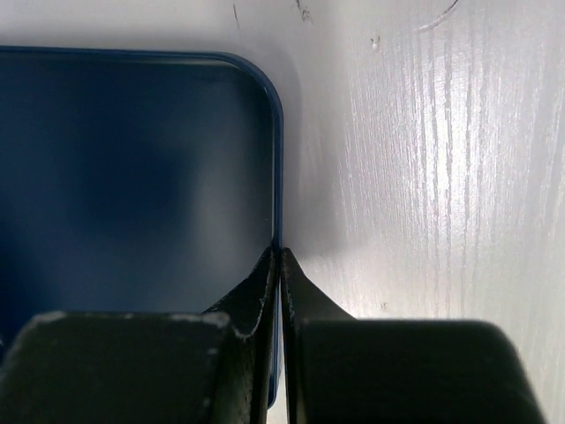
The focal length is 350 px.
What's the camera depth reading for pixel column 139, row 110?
In camera coordinates, pixel column 139, row 110 has a depth of 13.1 centimetres.
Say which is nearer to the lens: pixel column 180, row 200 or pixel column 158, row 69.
Depth-wise, of pixel column 180, row 200 and pixel column 158, row 69, the nearer is pixel column 158, row 69.
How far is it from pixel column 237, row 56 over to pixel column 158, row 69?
The distance of pixel column 237, row 56 from pixel column 158, row 69 is about 3.0 centimetres.
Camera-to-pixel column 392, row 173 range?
The camera sees pixel column 392, row 173 at a depth of 12.9 centimetres.
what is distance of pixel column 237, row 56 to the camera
The distance from the camera to pixel column 237, row 56 is 11.8 centimetres.
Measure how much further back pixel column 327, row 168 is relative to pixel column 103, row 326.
Depth-wise, pixel column 327, row 168 exceeds pixel column 103, row 326 by 9.9 centimetres.
